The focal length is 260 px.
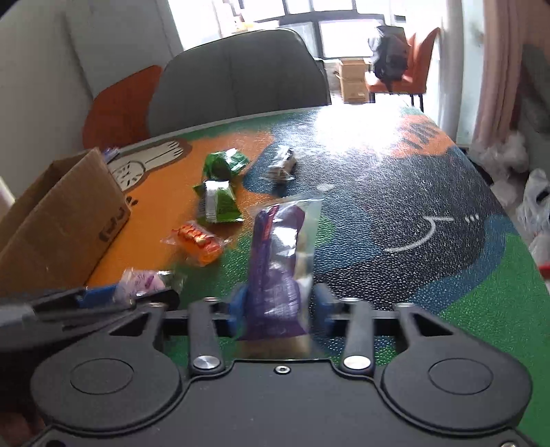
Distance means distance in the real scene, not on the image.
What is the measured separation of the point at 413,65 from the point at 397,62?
0.112m

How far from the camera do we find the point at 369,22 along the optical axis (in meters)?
2.095

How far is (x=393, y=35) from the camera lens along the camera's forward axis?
119.1cm

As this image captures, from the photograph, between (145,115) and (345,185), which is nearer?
(345,185)

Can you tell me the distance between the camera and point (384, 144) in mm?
287

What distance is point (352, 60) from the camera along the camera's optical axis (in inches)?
80.90

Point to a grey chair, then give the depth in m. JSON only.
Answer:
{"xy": [240, 72], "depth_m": 0.559}

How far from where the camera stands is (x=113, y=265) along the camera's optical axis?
8.77 inches

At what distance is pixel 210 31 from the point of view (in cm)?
87.5

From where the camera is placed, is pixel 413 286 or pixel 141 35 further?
pixel 141 35

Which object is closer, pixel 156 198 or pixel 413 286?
pixel 413 286

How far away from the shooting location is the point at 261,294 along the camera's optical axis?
119 mm

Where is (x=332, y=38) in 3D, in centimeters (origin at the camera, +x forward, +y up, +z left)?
(233.7, 218.6, -57.9)

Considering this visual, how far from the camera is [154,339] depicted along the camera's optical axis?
0.064 meters

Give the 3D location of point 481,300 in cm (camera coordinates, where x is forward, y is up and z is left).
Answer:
(13.4, -5.1, -13.9)

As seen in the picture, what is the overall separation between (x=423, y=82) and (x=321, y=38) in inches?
66.03

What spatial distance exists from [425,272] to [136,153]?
516mm

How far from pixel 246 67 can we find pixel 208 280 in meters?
0.567
